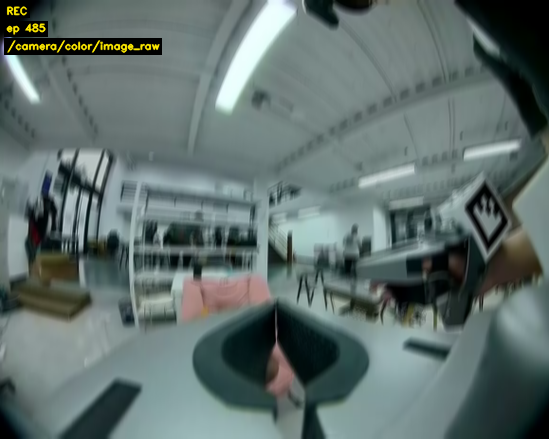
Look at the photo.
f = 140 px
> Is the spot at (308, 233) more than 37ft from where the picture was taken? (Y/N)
N
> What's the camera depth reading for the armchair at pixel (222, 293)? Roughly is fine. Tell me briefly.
3ft, roughly.
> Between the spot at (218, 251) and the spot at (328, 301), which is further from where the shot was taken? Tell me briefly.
It would be the spot at (328, 301).
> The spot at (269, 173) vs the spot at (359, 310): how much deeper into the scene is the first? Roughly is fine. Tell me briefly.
My estimate is 6ft.
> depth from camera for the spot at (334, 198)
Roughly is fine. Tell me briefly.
Depth: 15ft.
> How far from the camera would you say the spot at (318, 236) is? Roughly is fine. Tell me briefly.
I'd say 19ft.
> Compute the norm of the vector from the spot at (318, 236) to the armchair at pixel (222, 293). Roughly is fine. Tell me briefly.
Best guess: 17ft.
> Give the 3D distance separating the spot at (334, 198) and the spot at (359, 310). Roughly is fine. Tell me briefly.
Around 13ft.
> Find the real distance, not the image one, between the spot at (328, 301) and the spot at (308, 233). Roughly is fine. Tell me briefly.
12ft or so.
